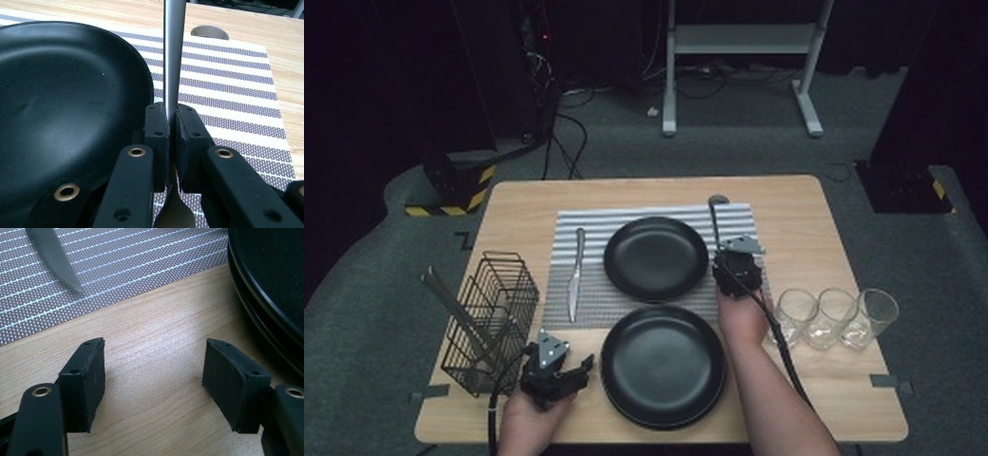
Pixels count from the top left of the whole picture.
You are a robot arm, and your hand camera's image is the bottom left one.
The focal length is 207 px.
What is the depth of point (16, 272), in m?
0.148
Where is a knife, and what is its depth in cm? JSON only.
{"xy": [54, 256], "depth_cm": 15.3}
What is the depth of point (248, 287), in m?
0.094
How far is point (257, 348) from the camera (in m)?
0.120
